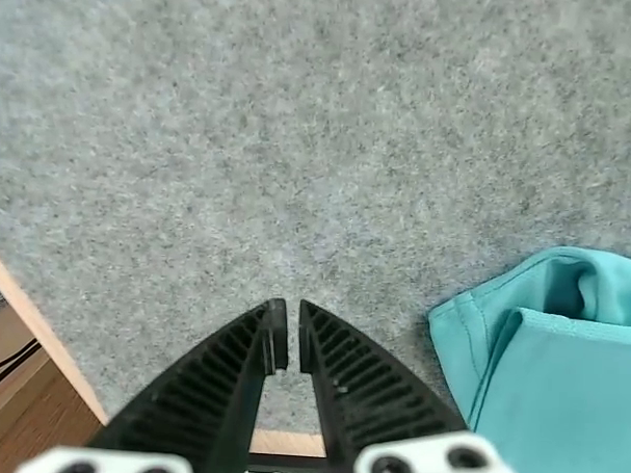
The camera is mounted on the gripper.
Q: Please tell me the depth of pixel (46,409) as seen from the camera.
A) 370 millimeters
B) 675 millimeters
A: A
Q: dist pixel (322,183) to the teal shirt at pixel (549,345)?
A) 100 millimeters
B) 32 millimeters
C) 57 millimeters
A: A
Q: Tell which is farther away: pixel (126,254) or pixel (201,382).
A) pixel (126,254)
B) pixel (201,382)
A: A
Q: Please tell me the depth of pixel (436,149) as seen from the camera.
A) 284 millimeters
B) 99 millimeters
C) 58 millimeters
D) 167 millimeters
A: D
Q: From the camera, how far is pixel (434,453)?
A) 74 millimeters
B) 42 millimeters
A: A
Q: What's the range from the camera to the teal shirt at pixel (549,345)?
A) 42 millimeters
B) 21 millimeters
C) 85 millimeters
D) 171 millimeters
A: D
